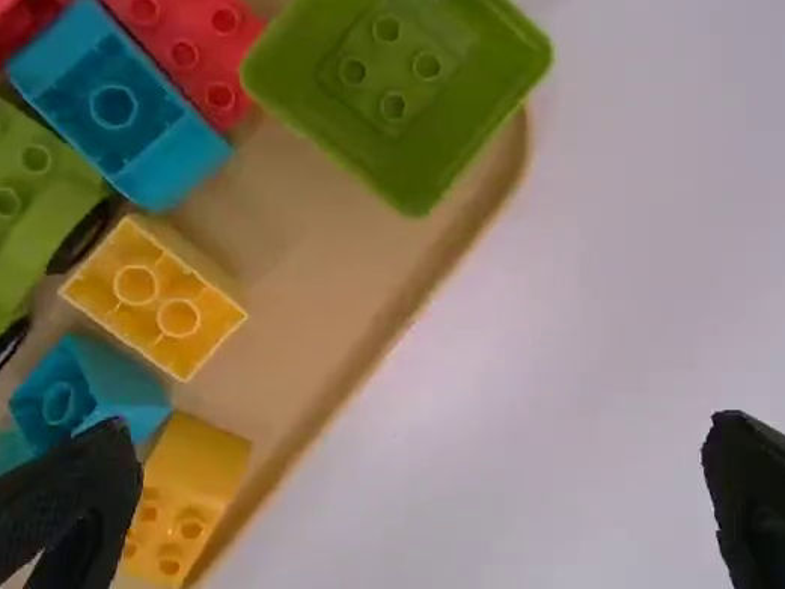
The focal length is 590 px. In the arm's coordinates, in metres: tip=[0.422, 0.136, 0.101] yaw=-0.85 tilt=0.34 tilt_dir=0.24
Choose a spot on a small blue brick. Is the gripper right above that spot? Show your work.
Small blue brick: pixel (95, 85)
Where the gripper would land: (368, 273)
Gap right in the image: about -0.080 m
Gap up in the image: about 0.065 m
Image right, in the arm's axes = (cos(yaw), sin(yaw)) = (cos(-0.85), sin(-0.85)) = (0.660, -0.751)
Image up, in the arm's axes = (-sin(yaw), cos(yaw)) = (0.751, 0.660)
Move = gap right * image right + gap up * image up = -0.080 * (0.660, -0.751) + 0.065 * (0.751, 0.660) = (-0.004, 0.103) m
Goal = tip + move = (0.422, 0.136) + (-0.004, 0.103) = (0.418, 0.239) m
Length of the move = sqrt((-0.004)^2 + 0.103^2) = 0.103 m
Lined up (within 0.02 m)? 0.103 >= 0.02, so no
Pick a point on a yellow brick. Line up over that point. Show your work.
Yellow brick: pixel (148, 286)
Where the gripper would land: (368, 273)
Gap right in the image: about -0.070 m
Gap up in the image: about 0.003 m
Image right, in the arm's axes = (cos(yaw), sin(yaw)) = (cos(-0.85), sin(-0.85)) = (0.660, -0.751)
Image up, in the arm's axes = (-sin(yaw), cos(yaw)) = (0.751, 0.660)
Move = gap right * image right + gap up * image up = -0.070 * (0.660, -0.751) + 0.003 * (0.751, 0.660) = (-0.044, 0.055) m
Goal = tip + move = (0.422, 0.136) + (-0.044, 0.055) = (0.378, 0.191) m
Length of the move = sqrt((-0.044)^2 + 0.055^2) = 0.070 m
Lined up before the move (within 0.02 m)? 0.070 >= 0.02, so no
